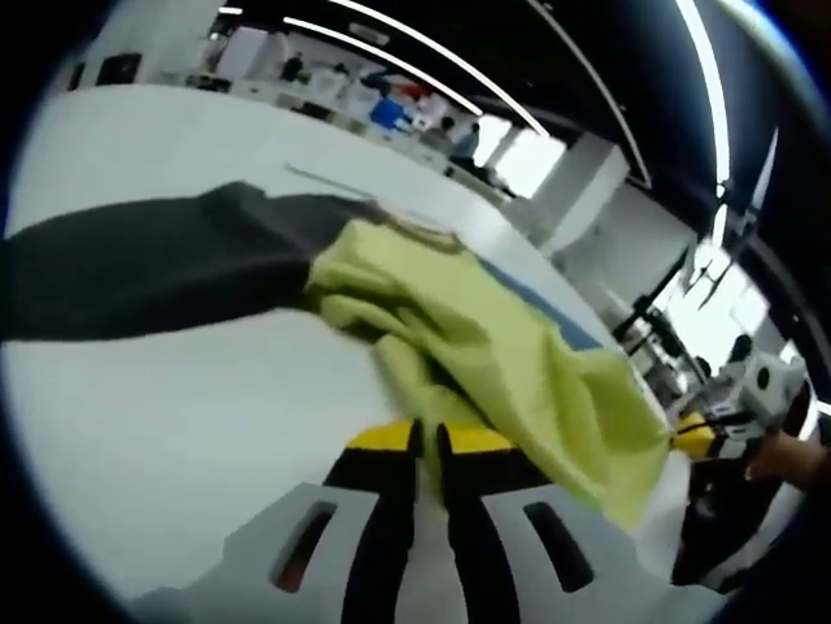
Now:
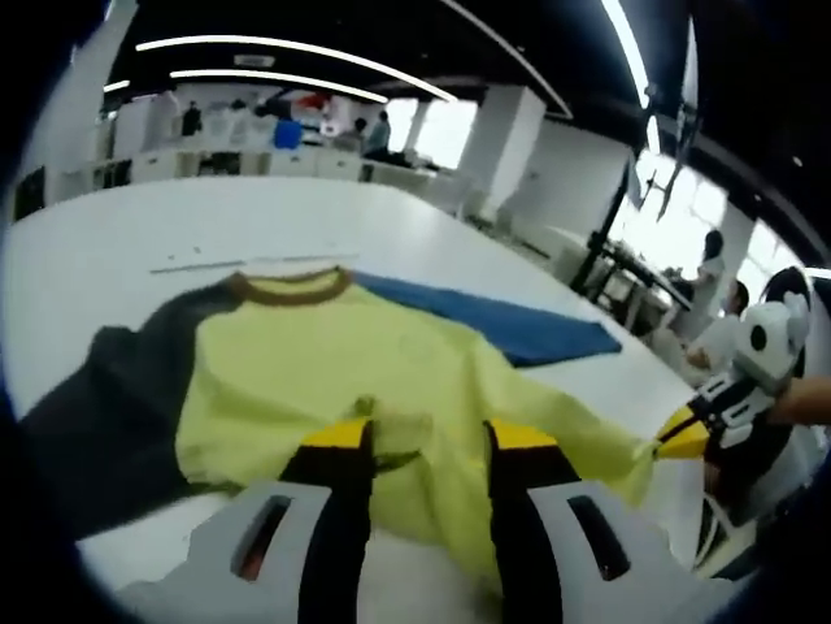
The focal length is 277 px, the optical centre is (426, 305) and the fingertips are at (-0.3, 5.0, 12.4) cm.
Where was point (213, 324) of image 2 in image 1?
[361, 226]
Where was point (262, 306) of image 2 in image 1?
[398, 233]
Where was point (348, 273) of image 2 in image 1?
[461, 243]
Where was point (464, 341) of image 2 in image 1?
[543, 324]
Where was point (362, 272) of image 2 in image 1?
[468, 246]
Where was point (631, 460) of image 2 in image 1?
[656, 437]
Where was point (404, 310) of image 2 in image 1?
[501, 285]
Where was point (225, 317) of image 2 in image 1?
[370, 226]
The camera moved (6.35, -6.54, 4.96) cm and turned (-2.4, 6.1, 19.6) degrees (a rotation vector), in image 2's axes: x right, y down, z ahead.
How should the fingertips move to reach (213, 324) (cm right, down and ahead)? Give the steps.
Same point in image 1: (361, 226)
Lens distortion: too large to triangulate
Depth by eye ≈ 16.1 cm
Right of the camera ≈ -15.9 cm
Down from the camera ≈ 1.4 cm
From the fingertips = (right, down, depth) - fingertips = (-15.9, 1.4, 16.1) - (-0.3, 5.0, 12.4) = (-15.6, -3.6, 3.7) cm
Would closing now pinch that exact spot? no
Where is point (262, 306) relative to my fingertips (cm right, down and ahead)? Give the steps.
Same point in image 1: (398, 233)
Lens distortion: too large to triangulate
Depth by eye ≈ 21.5 cm
Right of the camera ≈ -14.5 cm
Down from the camera ≈ 0.1 cm
From the fingertips = (right, down, depth) - fingertips = (-14.5, 0.1, 21.5) - (-0.3, 5.0, 12.4) = (-14.2, -4.9, 9.1) cm
Would closing now pinch that exact spot? no
